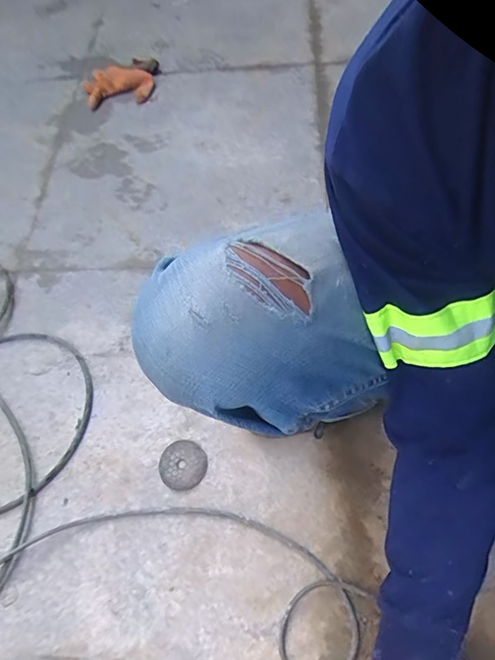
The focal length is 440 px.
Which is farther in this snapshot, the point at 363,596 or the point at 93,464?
the point at 93,464

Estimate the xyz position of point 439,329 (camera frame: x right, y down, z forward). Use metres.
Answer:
(0.131, 0.000, 0.299)

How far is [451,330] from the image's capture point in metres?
0.299

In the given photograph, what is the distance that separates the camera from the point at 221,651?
543 mm

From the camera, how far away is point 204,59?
3.591 feet

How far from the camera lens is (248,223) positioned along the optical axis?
34.26 inches

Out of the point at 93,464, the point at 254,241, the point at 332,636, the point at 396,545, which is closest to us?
the point at 254,241

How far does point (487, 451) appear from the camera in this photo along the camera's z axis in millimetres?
383

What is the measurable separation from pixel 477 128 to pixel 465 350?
15.8cm

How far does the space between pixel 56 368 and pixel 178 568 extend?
373 millimetres

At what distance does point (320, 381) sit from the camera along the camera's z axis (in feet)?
0.972

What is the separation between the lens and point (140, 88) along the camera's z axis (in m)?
1.077

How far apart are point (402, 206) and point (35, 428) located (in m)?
0.654

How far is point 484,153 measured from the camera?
8.14 inches

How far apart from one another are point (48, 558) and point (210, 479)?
240 millimetres

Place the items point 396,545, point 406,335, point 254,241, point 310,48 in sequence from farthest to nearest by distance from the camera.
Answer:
1. point 310,48
2. point 396,545
3. point 406,335
4. point 254,241

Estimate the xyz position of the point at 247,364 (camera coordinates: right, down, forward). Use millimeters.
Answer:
(0, 20, 257)

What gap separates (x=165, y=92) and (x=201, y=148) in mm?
229

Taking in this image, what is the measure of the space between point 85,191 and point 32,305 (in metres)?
0.277

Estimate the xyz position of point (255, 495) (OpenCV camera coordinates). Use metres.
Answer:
(0.011, 0.236, 0.624)

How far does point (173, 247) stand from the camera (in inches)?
33.58

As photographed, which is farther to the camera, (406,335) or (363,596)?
(363,596)

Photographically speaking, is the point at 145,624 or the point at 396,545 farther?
the point at 145,624
